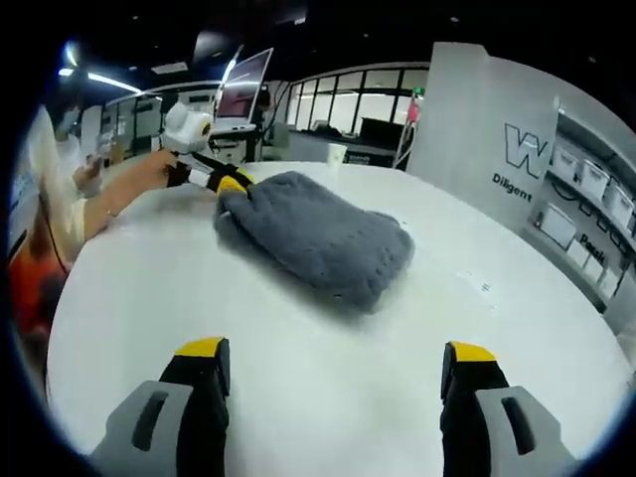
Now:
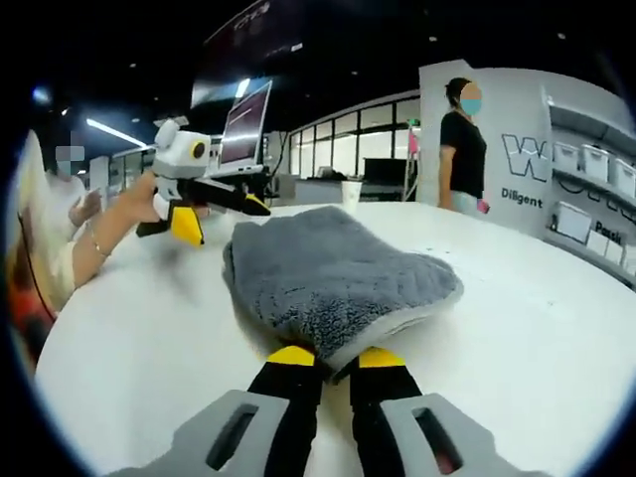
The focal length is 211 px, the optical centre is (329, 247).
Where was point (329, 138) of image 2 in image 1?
[330, 93]
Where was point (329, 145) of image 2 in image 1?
[329, 100]
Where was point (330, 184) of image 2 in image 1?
[323, 139]
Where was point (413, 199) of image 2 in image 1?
[404, 164]
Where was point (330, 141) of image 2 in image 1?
[331, 96]
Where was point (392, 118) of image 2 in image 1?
[397, 83]
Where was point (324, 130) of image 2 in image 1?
[326, 84]
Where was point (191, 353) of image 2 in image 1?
[191, 278]
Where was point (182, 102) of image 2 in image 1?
[183, 52]
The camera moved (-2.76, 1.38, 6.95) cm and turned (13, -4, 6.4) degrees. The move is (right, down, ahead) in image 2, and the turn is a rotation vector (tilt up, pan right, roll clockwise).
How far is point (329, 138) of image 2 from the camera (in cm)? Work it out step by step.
In image 1: (330, 93)
Lens distortion: too large to triangulate
Depth by eye ≈ 482.4 cm
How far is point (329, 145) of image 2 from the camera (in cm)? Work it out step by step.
In image 1: (329, 100)
Lens distortion: too large to triangulate
Depth by eye ≈ 488.3 cm
